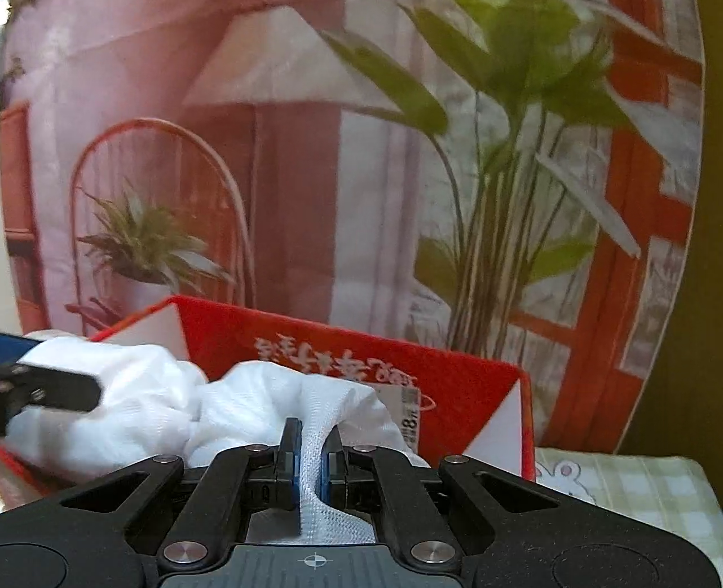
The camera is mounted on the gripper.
the point at [130, 121] range from camera: 0.528 meters.
the point at [291, 288] to the point at [71, 4] dist: 0.684 meters.
the point at [291, 288] observed depth: 0.524 meters.
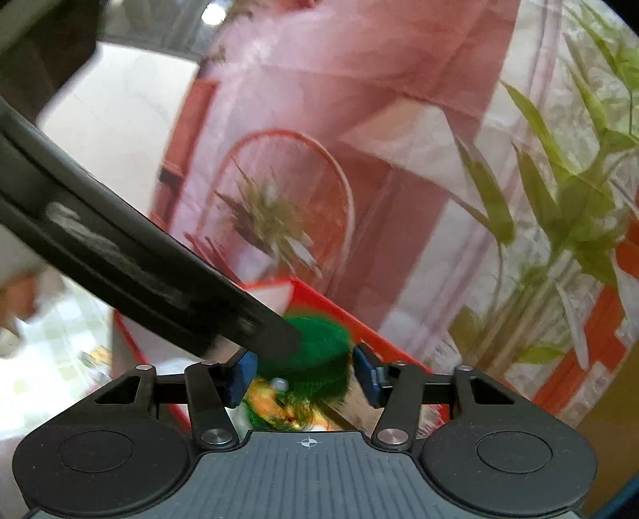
the point at [553, 395] range from camera: 0.318 meters.
the point at [429, 360] to the point at [74, 293] dist: 0.550 meters.
the point at [508, 282] observed depth: 0.362 meters.
